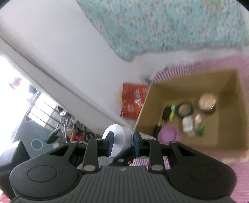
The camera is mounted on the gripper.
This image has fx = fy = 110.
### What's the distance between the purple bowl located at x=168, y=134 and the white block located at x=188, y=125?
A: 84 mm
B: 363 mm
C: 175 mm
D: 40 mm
A

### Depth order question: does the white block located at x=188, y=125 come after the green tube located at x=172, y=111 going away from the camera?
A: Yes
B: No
B

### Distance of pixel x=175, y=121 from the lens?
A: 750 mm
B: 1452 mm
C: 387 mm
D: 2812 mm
C

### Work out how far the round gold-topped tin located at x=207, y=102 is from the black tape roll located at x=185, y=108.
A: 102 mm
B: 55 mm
A

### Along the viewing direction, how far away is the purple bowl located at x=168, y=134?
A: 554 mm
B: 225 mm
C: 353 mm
C

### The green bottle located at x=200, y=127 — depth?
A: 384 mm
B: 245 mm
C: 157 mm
B

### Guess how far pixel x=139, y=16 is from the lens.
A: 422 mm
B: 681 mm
B

